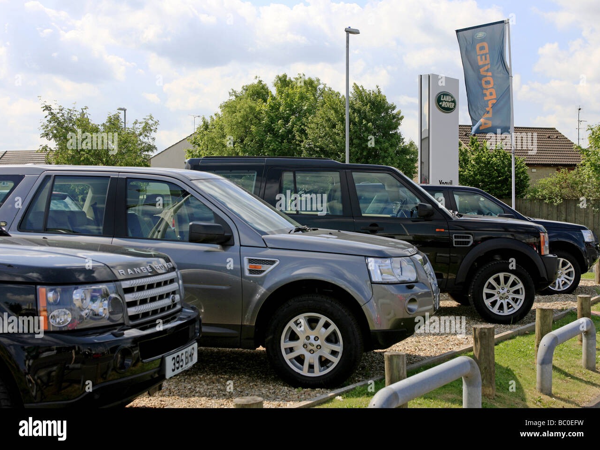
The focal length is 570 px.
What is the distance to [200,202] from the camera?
5.44 m

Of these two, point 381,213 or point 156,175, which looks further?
point 381,213

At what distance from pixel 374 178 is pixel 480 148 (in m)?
28.1

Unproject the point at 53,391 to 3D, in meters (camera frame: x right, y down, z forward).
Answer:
(-1.31, 0.89, 3.05)

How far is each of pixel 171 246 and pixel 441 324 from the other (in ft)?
14.6

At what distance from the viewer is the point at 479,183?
106ft

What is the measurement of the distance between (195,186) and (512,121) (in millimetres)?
17506

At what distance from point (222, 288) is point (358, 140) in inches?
1304

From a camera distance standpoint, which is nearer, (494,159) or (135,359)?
(135,359)

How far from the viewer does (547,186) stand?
3409cm

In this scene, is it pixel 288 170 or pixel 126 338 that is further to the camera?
pixel 288 170

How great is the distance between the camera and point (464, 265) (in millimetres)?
8081

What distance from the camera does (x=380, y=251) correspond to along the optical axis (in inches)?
204

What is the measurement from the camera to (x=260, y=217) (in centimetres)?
568

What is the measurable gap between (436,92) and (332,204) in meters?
11.4

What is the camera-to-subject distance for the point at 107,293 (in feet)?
11.1

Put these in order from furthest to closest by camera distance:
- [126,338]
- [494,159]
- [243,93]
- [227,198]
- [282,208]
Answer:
[243,93], [494,159], [282,208], [227,198], [126,338]

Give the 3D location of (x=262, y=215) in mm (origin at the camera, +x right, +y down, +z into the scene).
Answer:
(-377, -92, 5751)

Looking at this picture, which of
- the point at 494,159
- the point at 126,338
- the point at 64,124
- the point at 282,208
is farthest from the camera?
the point at 494,159

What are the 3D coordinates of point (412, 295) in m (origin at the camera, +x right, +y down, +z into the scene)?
(1.02, 0.64, 5.16)

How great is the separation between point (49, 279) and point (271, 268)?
232 cm

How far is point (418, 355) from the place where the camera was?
6.41m

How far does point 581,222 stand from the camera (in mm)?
30875
